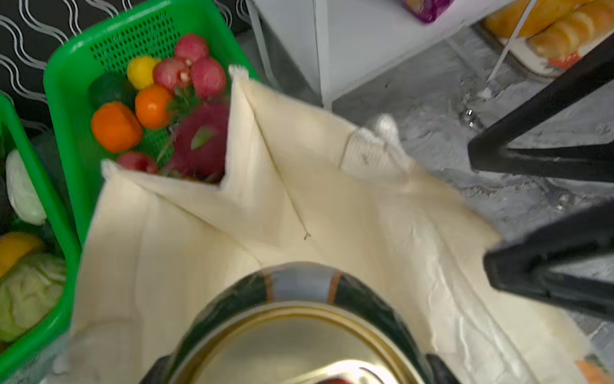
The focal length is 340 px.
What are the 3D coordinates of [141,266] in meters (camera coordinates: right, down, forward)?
(-0.097, 0.040, 0.200)

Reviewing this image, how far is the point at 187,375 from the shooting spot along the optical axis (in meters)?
0.064

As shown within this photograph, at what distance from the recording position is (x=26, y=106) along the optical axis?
547 mm

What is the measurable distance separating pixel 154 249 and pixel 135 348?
5.1cm

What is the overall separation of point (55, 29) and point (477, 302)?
61.3cm

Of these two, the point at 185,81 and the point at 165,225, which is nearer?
the point at 165,225

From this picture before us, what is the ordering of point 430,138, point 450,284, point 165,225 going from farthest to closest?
point 430,138 > point 165,225 > point 450,284

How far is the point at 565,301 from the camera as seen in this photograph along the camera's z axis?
0.359ft

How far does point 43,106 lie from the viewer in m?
0.561

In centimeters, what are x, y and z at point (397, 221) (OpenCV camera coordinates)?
(5.6, 1.6, 21.2)

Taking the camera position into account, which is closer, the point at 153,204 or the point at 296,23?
the point at 153,204

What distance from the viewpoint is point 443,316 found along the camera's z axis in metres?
0.198

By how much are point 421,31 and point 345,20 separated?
3.31 inches

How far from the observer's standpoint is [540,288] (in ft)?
0.366

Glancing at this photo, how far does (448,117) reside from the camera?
511 mm

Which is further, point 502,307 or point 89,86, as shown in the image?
point 89,86

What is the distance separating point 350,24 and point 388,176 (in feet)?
0.825

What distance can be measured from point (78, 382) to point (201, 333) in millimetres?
137

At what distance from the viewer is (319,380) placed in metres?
0.063

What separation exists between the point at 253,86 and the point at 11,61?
51.0cm

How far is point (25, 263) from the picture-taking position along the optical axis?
38.2 cm

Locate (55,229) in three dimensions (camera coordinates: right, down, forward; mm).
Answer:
(-289, 39, 389)

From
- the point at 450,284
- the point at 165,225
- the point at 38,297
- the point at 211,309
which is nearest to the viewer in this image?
the point at 211,309
